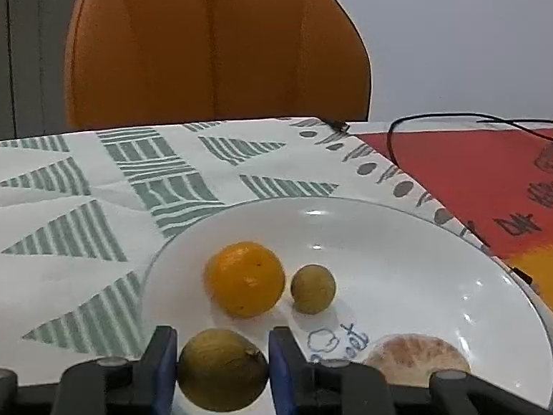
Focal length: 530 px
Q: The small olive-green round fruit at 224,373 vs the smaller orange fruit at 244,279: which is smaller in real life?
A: small olive-green round fruit
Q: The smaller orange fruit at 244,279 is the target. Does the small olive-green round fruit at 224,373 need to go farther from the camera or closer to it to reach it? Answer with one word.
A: farther
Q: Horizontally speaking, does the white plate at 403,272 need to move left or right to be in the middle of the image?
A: left
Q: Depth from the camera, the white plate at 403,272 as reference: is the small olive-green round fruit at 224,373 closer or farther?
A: closer
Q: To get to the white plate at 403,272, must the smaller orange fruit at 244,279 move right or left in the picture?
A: right
